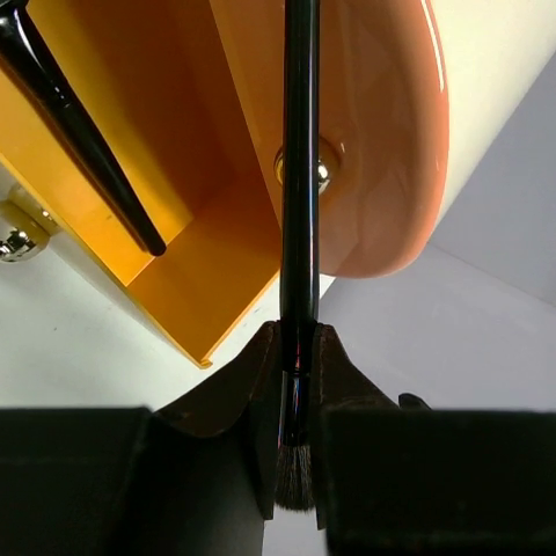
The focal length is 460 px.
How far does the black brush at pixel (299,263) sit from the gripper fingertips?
Looks like 3.0 centimetres.

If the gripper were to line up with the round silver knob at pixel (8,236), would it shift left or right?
left

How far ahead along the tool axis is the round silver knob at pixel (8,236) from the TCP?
The round silver knob at pixel (8,236): 2.9 centimetres.

